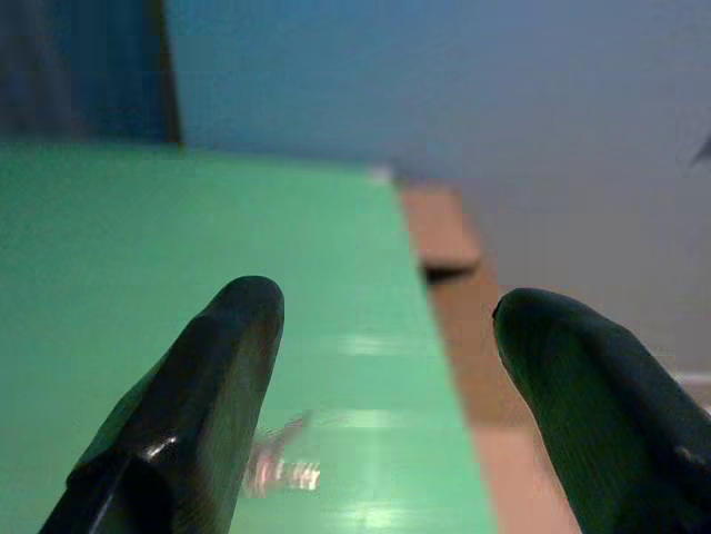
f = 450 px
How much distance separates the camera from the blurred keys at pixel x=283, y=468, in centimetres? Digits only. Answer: 24.9
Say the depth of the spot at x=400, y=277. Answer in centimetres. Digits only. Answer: 39.7
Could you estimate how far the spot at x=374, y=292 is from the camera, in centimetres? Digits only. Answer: 37.6
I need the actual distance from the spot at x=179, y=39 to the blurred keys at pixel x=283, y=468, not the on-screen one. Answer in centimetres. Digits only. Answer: 43.6
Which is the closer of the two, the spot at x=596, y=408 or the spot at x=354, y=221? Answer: spot at x=596, y=408
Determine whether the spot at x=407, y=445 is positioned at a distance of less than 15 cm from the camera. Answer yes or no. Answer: no
